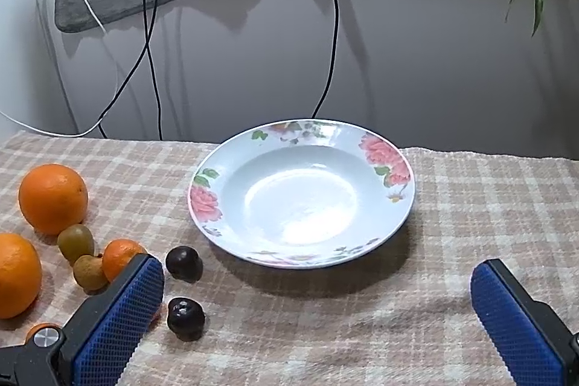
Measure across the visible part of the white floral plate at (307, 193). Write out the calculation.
Real size ≈ 17.3 cm
Edges: (188, 194), (414, 194)
Apparent size = 414 - 188 = 226 px
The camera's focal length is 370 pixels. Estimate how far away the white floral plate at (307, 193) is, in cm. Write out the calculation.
Distance = focal length * real size / apparent size = 370 * 17.3 / 226 = 28.3 cm
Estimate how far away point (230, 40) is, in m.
0.480
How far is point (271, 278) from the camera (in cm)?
24.9
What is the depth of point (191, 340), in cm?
20.5
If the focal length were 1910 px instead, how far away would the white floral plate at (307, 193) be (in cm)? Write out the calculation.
Distance = focal length * real size / apparent size = 1910 * 17.3 / 226 = 146.2 cm
